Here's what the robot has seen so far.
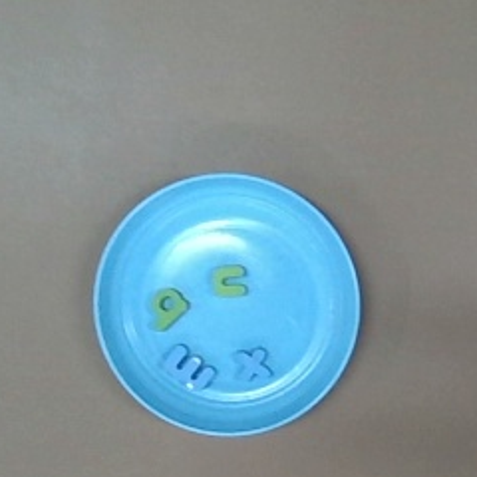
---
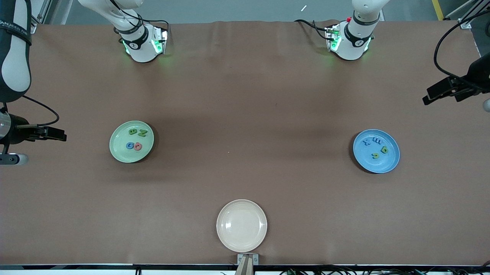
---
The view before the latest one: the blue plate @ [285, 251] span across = 20.1cm
